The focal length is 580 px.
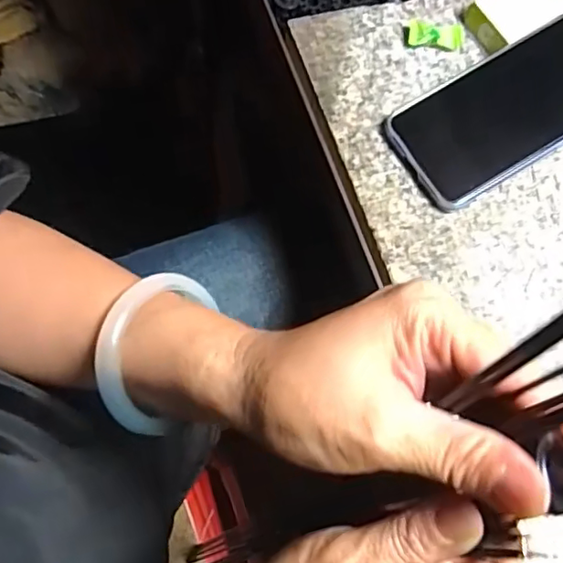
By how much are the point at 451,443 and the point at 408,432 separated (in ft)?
0.043

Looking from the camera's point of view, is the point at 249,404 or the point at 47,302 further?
the point at 47,302

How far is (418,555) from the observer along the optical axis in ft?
0.625

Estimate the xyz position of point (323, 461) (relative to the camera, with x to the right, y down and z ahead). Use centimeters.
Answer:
(1.4, 5.8, 18.4)

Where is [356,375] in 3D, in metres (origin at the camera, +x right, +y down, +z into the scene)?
(0.024, 0.030, 0.183)

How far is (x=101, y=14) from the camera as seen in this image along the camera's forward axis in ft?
3.761

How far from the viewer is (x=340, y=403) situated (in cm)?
18.0

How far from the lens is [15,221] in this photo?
288 mm

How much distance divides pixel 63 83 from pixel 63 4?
0.161m

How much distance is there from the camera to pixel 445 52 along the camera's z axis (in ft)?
1.328

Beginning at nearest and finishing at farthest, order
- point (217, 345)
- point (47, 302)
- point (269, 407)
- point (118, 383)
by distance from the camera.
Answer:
point (269, 407) → point (217, 345) → point (118, 383) → point (47, 302)

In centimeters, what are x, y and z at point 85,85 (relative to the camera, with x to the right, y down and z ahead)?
(-40.7, -40.7, 125.2)

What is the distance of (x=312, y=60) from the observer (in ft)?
1.300

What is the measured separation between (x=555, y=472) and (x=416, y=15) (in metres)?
0.355

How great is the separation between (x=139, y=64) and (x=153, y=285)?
3.673 feet

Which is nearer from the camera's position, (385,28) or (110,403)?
(110,403)

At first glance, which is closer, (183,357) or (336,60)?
(183,357)

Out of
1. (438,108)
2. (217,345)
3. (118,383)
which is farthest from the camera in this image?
(438,108)

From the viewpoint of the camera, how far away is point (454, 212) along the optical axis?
1.169 feet

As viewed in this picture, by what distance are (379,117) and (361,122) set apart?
0.043ft

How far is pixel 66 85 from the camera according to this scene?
4.073 feet

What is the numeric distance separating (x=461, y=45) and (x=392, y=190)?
0.132 m

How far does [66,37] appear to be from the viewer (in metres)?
1.203
